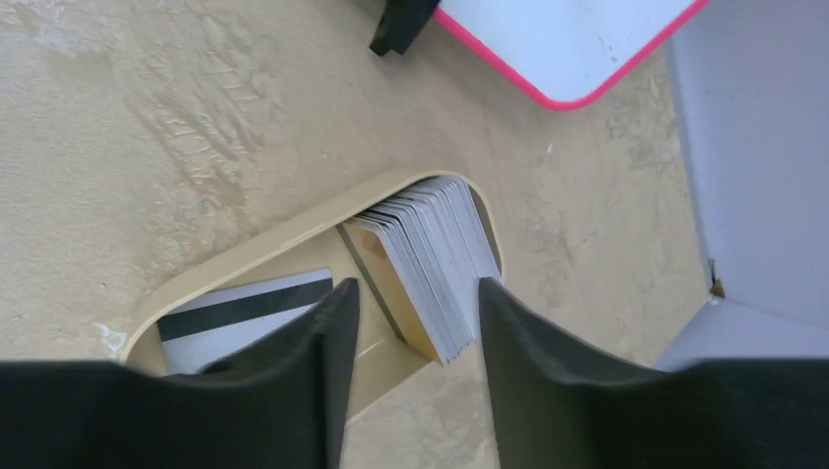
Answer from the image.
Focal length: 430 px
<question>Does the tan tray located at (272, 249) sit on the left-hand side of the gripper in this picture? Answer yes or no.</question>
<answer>Yes.</answer>
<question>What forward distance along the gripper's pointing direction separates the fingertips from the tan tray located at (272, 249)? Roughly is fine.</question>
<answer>Around 3cm forward.</answer>
